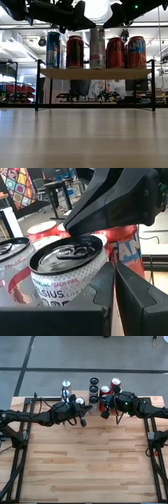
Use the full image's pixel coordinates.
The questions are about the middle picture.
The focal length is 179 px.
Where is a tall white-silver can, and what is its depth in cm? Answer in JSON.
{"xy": [67, 266], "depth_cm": 12.4}
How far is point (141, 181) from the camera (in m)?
0.14
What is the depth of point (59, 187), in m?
4.23
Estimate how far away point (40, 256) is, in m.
0.14
